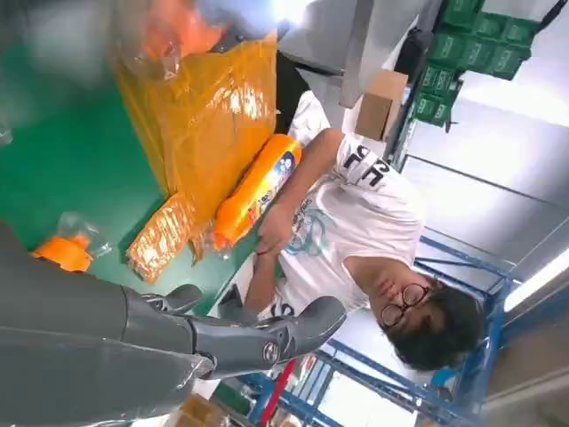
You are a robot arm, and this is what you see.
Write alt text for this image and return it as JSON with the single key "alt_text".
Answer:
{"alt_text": "Sideways view of a person in glasses and a white T-shirt at a green work surface with an orange bottle, plastic packaging and a grey robot gripper."}
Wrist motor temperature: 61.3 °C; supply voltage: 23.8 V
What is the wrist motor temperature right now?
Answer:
The wrist motor temperature is 61.3 °C.
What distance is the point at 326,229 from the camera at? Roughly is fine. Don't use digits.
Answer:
forty-four inches
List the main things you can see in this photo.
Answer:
person, orange bottle, orange-yellow plastic packaging, green surface, grey robot gripper, cardboard box, green bins, blue shelving
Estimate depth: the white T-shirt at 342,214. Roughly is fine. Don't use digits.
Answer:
forty-three inches
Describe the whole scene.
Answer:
The view is turned sideways and shows a person in glasses and a white T-shirt beside a green work surface. An orange bottle and some shiny orange-yellow plastic packaging lie near their hands, with grey robot parts in the foreground. Behind them are blue metal shelving, green bins and a bright ceiling light.
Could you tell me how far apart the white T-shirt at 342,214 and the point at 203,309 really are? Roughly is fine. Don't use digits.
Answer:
eighteen inches
